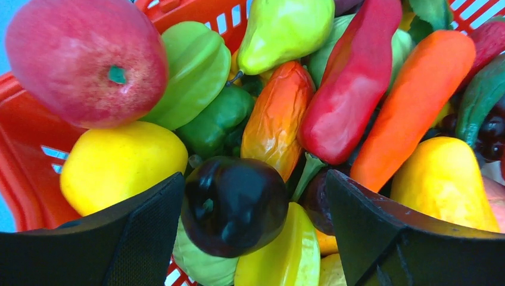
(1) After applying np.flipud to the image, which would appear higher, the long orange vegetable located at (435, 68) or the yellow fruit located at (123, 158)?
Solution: the yellow fruit
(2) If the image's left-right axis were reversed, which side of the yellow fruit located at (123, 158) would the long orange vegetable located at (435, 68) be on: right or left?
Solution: left
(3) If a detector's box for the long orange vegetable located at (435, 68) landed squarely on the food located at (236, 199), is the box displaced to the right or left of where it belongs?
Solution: left
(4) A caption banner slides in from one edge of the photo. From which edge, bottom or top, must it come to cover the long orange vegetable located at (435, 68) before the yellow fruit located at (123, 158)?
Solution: top
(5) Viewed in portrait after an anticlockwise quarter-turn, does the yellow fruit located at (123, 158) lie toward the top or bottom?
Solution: bottom
